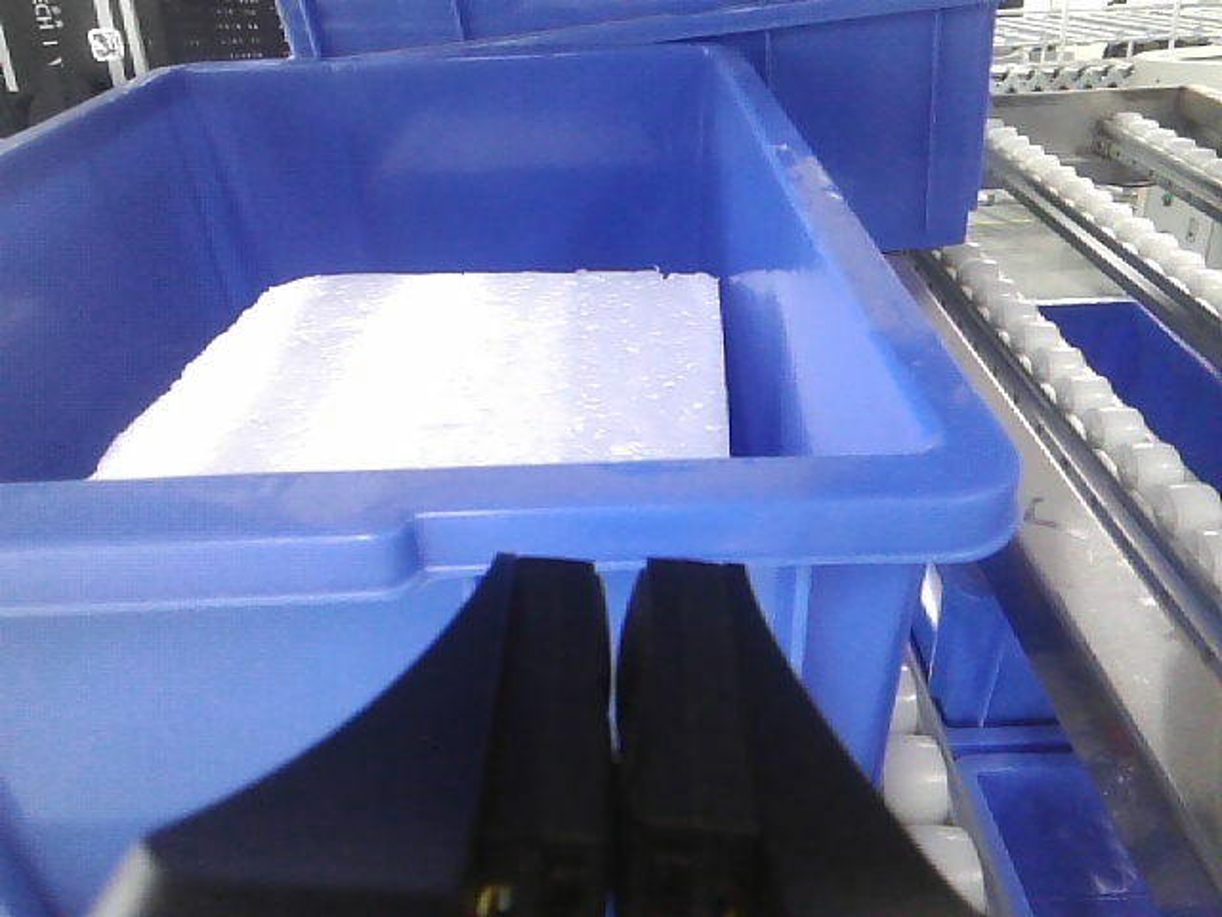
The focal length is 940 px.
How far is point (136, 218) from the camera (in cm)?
49.1
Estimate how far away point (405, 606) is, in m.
0.184
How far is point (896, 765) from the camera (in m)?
0.334
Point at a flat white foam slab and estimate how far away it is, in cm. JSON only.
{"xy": [442, 373], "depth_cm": 41.2}
